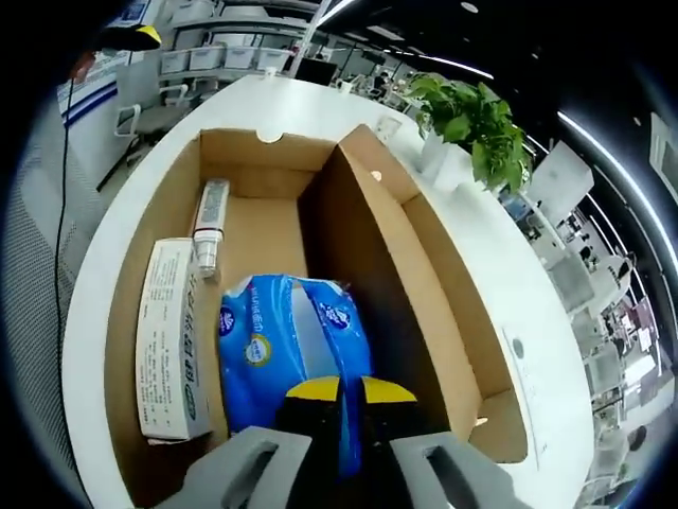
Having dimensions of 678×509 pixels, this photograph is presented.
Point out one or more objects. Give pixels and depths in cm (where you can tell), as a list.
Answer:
- blue soft pack (284,350): 10.7 cm
- shoe box (418,249)

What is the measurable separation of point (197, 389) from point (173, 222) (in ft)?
0.408

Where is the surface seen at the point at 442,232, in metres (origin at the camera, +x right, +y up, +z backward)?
(0.123, 0.054, -0.277)

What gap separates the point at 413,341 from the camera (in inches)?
4.55

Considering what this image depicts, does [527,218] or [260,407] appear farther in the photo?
[527,218]

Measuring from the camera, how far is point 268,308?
120 millimetres

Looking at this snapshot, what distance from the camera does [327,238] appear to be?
21.0 cm

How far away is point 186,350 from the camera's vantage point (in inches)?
3.62

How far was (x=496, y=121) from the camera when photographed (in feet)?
1.064

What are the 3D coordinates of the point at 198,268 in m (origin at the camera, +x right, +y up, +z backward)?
(-0.112, 0.003, -0.138)

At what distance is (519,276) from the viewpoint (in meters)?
0.455

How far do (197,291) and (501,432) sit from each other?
230mm

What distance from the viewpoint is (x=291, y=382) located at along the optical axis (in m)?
0.100

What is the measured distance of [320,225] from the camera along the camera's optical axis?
226mm

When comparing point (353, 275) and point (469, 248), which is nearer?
point (353, 275)

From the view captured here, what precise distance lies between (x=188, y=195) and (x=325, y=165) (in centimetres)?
15.1

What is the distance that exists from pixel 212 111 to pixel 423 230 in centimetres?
55.9

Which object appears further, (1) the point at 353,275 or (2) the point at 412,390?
(1) the point at 353,275
